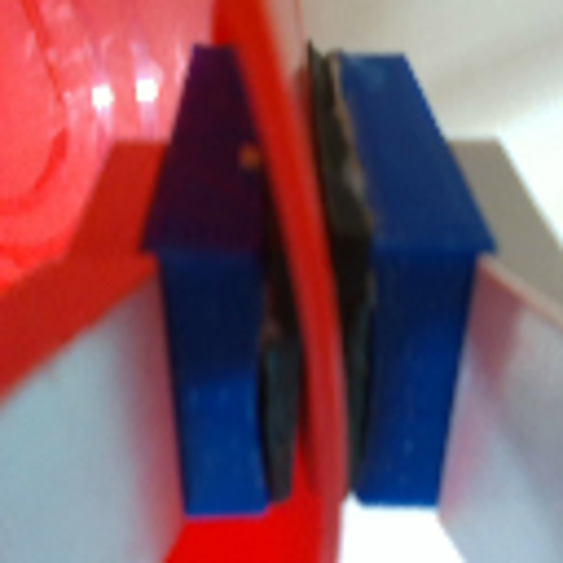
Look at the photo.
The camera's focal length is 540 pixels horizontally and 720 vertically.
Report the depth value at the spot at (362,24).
171 mm

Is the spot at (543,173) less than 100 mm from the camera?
No

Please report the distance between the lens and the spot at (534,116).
178 mm

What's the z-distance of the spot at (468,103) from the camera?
177 mm

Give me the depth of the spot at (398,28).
171 mm

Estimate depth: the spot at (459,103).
177 mm

